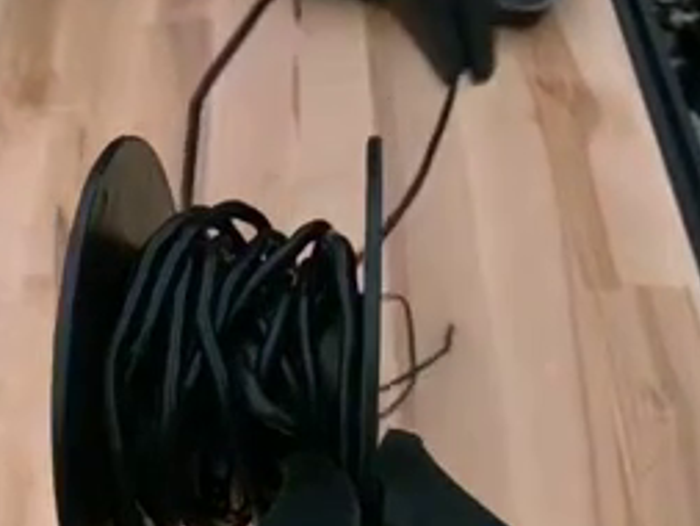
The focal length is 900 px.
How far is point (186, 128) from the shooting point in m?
0.487

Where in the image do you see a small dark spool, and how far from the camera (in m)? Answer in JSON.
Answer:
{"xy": [200, 386], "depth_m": 0.118}

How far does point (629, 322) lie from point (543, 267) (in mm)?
46

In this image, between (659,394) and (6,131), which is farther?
(6,131)

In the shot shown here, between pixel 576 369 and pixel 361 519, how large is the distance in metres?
0.327

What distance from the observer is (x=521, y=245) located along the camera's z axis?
0.437m

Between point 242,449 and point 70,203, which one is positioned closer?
point 242,449

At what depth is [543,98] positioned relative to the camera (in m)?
0.497

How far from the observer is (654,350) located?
401mm

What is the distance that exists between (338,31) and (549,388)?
0.252 m

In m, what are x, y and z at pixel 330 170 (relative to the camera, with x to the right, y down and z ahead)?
(-0.011, -0.047, 0.467)

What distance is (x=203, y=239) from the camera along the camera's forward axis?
12.7 cm

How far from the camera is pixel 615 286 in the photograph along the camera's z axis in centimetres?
42.1

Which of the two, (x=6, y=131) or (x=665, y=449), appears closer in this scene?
(x=665, y=449)

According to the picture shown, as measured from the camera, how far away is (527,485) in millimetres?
362

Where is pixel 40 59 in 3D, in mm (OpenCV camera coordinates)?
(-182, -119, 522)

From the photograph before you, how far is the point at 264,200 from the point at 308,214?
0.025m

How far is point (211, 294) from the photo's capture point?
12.2cm
